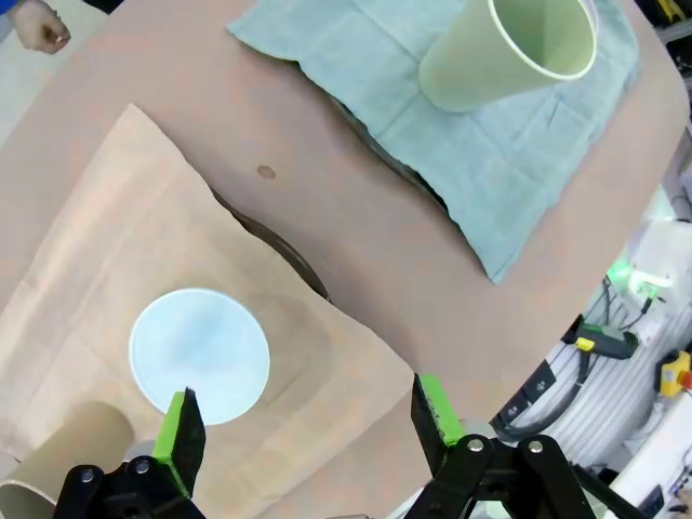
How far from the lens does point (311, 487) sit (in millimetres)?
385

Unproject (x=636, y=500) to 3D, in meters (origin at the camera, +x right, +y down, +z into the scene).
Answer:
(0.717, 0.555, 0.617)

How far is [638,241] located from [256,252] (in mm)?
650

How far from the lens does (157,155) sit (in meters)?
0.294

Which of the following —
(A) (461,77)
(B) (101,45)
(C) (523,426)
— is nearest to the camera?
(A) (461,77)

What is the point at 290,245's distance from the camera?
0.314 meters

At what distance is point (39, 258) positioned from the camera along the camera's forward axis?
1.015 feet

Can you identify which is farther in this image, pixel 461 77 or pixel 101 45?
pixel 101 45

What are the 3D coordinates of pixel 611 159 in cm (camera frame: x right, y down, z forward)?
(33.7, -13.4, 38.7)

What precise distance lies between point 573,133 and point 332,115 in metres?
0.258

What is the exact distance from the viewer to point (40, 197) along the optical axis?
30.3 centimetres

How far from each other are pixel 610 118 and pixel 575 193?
0.124 m

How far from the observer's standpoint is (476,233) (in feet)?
1.137

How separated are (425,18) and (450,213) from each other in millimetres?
199

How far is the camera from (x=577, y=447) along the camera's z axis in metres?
0.621

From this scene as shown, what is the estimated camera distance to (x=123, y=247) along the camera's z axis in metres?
0.313

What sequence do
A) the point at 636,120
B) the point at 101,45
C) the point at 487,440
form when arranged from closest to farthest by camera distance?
1. the point at 487,440
2. the point at 101,45
3. the point at 636,120

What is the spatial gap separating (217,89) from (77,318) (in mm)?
252

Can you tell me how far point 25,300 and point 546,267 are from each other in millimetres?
553

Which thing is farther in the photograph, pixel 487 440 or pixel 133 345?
pixel 133 345

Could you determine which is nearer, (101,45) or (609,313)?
(101,45)

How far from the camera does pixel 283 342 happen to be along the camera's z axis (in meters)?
0.349

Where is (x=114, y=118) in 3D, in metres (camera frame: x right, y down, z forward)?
(-0.207, -0.140, 0.306)
